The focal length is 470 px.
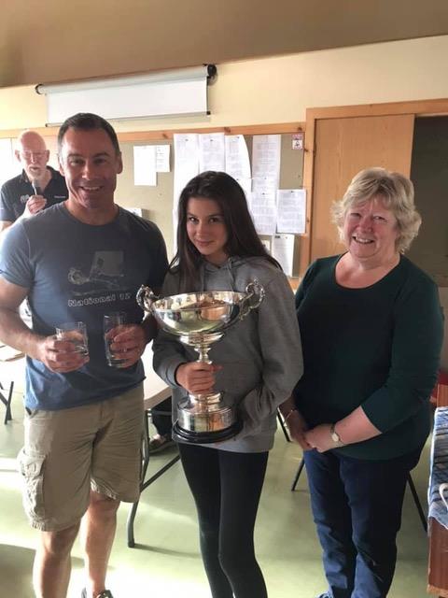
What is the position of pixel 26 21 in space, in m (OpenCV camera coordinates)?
(-1.72, -2.42, 4.09)

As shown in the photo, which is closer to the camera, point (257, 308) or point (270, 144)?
point (257, 308)

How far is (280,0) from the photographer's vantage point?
316cm

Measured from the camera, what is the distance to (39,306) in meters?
1.38

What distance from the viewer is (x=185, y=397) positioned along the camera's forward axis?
4.39ft

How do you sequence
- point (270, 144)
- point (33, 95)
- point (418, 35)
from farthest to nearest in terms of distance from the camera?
1. point (33, 95)
2. point (270, 144)
3. point (418, 35)

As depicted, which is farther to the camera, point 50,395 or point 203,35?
point 203,35

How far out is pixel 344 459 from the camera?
1356mm

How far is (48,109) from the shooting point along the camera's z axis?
400 centimetres

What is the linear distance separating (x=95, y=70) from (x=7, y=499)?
329 centimetres

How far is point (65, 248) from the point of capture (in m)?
1.35

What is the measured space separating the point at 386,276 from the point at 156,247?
0.73 meters

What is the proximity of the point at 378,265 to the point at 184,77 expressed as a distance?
2703 millimetres

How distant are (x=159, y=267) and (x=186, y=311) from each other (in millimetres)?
435

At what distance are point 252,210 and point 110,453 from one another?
2.33 metres

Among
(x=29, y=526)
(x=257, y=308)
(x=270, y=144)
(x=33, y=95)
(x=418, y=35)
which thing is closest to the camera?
(x=257, y=308)

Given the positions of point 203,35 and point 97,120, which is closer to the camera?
point 97,120

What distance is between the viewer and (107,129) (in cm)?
141

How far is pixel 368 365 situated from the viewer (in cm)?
128

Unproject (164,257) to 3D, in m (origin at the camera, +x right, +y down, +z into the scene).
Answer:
(-0.20, -0.14, 1.59)

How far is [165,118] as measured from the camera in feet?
11.8

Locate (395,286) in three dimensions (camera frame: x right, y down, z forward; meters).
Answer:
(0.45, -0.03, 1.24)

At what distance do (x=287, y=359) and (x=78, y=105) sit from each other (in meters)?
3.43
